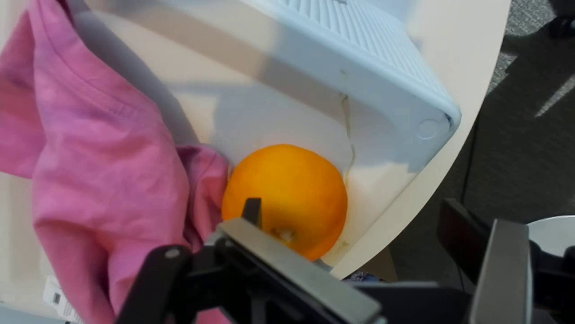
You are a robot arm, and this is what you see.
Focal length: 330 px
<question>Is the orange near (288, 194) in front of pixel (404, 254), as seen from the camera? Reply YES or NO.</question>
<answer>YES</answer>
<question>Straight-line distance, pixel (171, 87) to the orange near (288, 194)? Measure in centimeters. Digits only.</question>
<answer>9.1</answer>
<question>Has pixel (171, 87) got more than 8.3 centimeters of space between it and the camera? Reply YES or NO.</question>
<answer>YES</answer>
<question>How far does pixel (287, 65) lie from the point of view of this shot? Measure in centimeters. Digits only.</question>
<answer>17.6</answer>
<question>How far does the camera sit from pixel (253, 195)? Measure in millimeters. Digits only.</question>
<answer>192</answer>
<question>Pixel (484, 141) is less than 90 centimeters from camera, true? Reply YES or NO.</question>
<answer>NO</answer>
